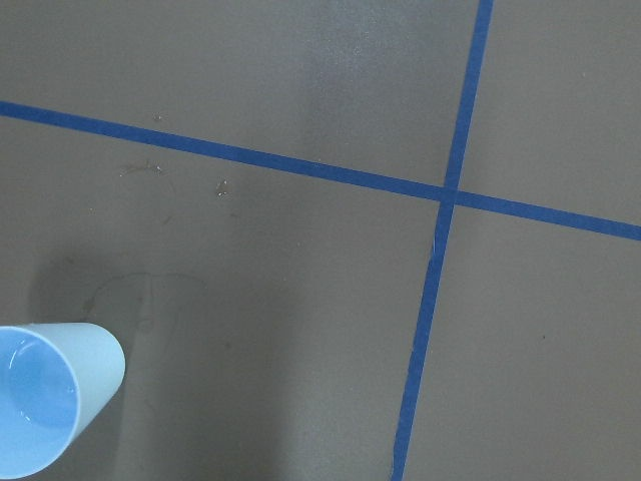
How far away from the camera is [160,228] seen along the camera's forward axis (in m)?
0.316

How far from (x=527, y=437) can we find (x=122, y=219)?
31.5cm

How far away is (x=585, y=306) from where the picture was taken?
0.318m

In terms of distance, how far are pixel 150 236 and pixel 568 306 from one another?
291mm

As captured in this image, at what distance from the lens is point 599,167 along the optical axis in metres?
0.319

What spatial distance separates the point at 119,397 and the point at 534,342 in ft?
0.939

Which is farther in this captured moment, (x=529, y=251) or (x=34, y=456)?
(x=529, y=251)

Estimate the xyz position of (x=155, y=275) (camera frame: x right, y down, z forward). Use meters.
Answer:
(-0.113, 0.025, 0.315)

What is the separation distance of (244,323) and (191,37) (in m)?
0.200

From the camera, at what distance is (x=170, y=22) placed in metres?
0.319

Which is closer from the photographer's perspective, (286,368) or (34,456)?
(34,456)

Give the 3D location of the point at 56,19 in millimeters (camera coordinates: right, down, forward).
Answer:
(-183, -152, 318)

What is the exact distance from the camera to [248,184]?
12.47 inches

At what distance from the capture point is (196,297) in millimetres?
315

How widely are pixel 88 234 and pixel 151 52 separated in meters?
0.133

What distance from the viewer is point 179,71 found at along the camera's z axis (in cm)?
31.8

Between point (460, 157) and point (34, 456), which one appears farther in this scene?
point (460, 157)

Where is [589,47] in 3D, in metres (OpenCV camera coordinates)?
(0.187, -0.133, 0.321)

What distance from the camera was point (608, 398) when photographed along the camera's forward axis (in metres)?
0.317

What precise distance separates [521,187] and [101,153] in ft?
0.949

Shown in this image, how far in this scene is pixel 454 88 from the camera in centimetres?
31.9
